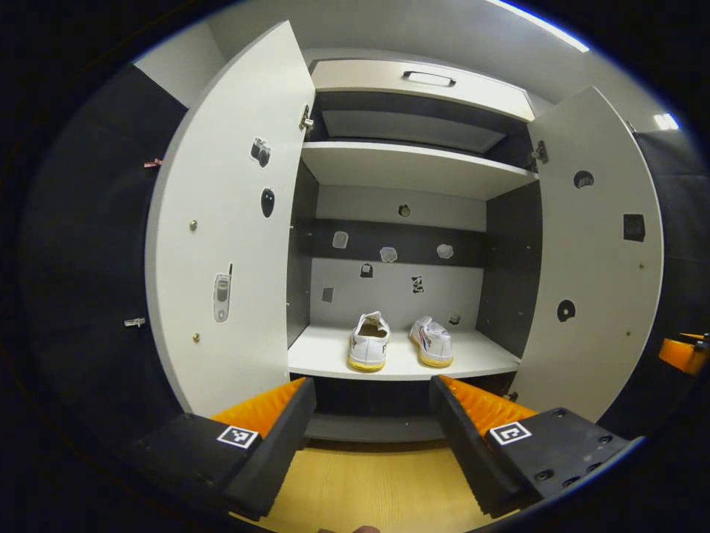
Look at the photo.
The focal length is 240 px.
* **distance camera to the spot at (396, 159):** 454 millimetres
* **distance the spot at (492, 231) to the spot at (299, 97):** 607 millimetres
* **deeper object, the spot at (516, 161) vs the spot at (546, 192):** the spot at (516, 161)
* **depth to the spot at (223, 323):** 200 millimetres
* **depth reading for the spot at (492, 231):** 587 millimetres
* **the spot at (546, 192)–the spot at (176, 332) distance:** 576 millimetres
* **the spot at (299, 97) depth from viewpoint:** 295 millimetres
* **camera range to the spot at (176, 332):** 131 millimetres
